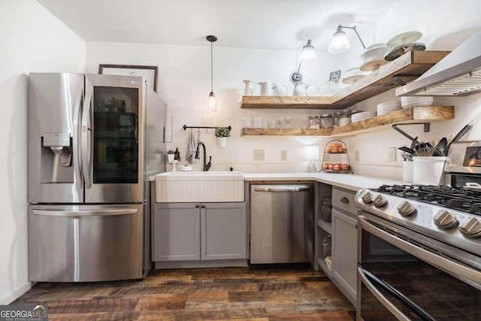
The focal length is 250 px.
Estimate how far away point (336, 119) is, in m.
2.742
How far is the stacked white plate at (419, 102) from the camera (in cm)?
155.9
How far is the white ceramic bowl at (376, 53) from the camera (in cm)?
187.2
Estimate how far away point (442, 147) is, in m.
1.569
